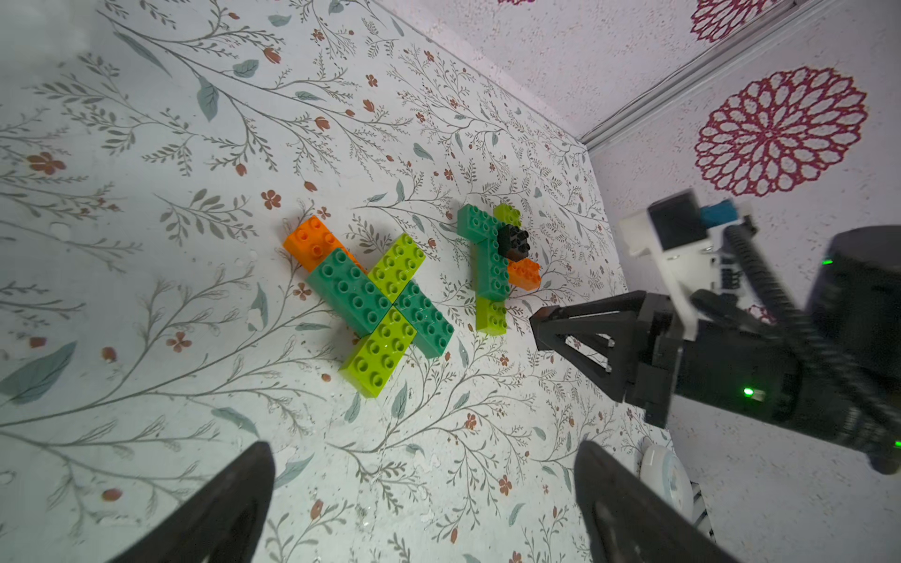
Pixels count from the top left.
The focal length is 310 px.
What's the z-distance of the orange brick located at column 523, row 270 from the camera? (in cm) 39.9 centimeters.
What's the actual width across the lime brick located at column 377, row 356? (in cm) 3.4 centimeters.
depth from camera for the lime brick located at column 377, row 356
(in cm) 24.5 centimeters.
